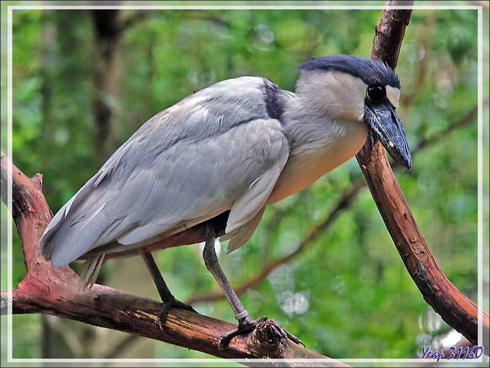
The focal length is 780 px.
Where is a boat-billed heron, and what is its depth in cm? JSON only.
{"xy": [226, 165], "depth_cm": 77.8}
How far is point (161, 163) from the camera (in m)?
0.801
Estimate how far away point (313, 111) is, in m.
0.793
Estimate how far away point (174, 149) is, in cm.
80.2
